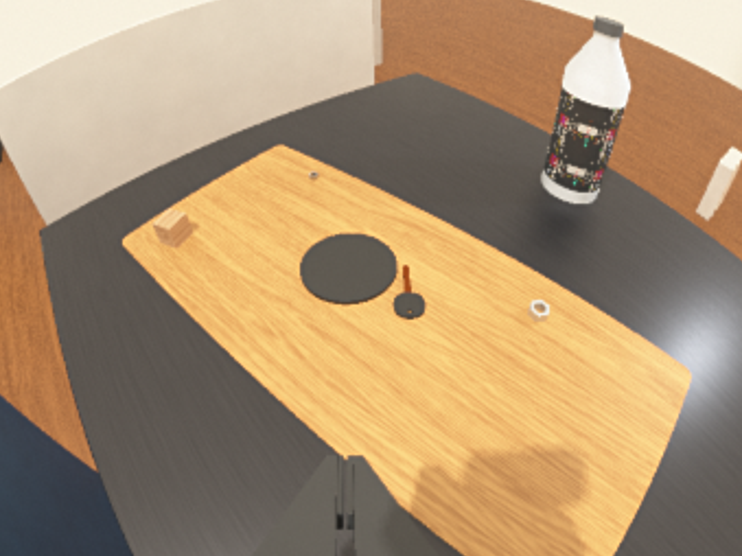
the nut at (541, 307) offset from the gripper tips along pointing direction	8.4 inches
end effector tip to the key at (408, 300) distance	9.2 inches
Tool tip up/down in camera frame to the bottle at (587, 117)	up
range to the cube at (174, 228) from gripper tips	13.6 inches
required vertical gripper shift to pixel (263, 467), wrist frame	3.9 inches down
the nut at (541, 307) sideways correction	6.4 inches right
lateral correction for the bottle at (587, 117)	right
